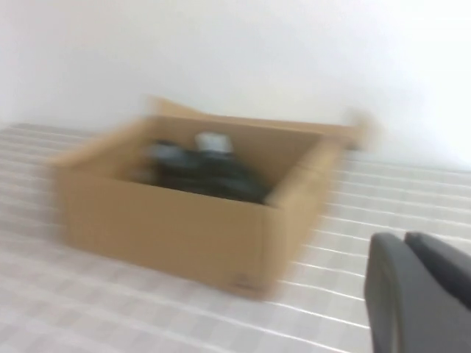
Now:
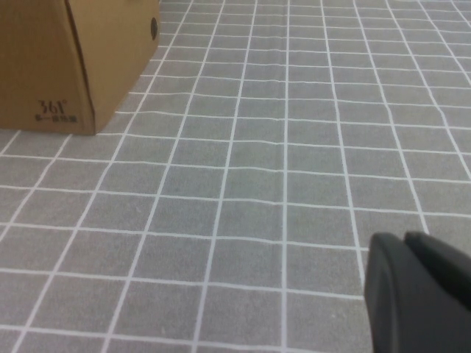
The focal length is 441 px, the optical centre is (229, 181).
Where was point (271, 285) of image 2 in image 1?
out of view
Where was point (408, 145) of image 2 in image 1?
out of view
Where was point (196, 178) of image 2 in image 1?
out of view
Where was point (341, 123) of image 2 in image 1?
out of view
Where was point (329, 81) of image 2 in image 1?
out of view
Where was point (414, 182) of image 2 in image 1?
out of view
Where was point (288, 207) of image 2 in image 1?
out of view
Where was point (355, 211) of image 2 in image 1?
out of view
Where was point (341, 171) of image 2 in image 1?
out of view
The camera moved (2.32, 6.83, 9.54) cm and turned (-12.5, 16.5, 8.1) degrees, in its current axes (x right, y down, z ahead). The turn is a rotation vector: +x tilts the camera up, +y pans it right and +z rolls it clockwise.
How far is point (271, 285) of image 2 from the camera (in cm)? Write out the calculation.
Same point in image 1: out of view, so can't triangulate
Estimated depth ≈ 26.9 cm
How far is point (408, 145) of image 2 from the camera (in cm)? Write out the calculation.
Same point in image 1: out of view, so can't triangulate
Estimated depth ≈ 37.6 cm
